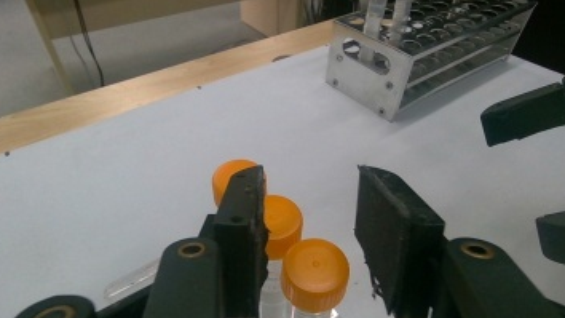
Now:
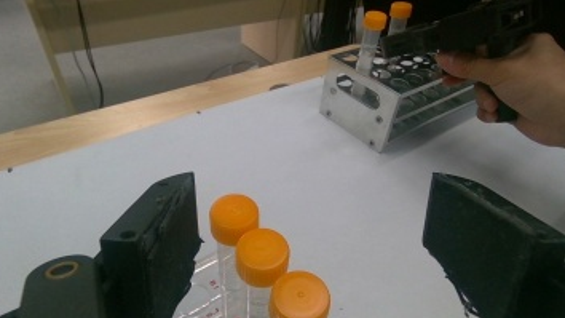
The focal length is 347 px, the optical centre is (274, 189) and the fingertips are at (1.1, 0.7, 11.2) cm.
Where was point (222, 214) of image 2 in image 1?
[225, 180]
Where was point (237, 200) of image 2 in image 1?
[240, 165]
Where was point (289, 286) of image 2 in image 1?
[303, 255]
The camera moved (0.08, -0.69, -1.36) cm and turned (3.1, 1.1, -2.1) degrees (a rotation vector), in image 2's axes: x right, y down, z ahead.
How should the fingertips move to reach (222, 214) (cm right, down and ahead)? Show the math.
In image 1: (225, 180)
Lens distortion: small
Without the rotation = (225, 180) rotated by (-3.1, -1.1, 2.1) degrees = (218, 197)
Disparity in y = 197 - 214 = -17 px
Pixels from centre = 197 - 189 = 8 px
Depth = (focal length * move down - pixels from centre * move ahead) / disparity = (347 * (-0.69) - 8 * (-1.36)) / (-17) = (-239.43 - (-10.88)) / (-17) = -228.55 / (-17) = 13.4 cm
Right of the camera = (x - centre x) * depth / focal length = (222 - 274) * 13.4 / 347 = -2.0 cm
Down from the camera = (y - centre y) * depth / focal length = (214 - 189) * 13.4 / 347 = 1.0 cm
Offset = (right, down, depth) - fingertips = (-2.0, 1.0, 13.4) - (1.1, 0.7, 11.2) = (-3.1, 0.3, 2.2) cm
If I closed now, would that point be between the fingertips? no
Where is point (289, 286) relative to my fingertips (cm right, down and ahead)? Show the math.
In image 1: (303, 255)
Lens distortion: small
Without the rotation = (303, 255) rotated by (-3.1, -1.1, 2.1) degrees = (294, 275)
Disparity in y = 275 - 286 = -11 px
Pixels from centre = 275 - 189 = 86 px
Depth = (focal length * move down - pixels from centre * move ahead) / disparity = (347 * (-0.69) - 86 * (-1.36)) / (-11) = (-239.43 - (-116.96)) / (-11) = -122.47 / (-11) = 11.1 cm
Right of the camera = (x - centre x) * depth / focal length = (289 - 274) * 11.1 / 347 = 0.5 cm
Down from the camera = (y - centre y) * depth / focal length = (286 - 189) * 11.1 / 347 = 3.1 cm
Offset = (right, down, depth) - fingertips = (0.5, 3.1, 11.1) - (1.1, 0.7, 11.2) = (-0.6, 2.4, -0.1) cm
If I closed now, would that point be between the fingertips? no
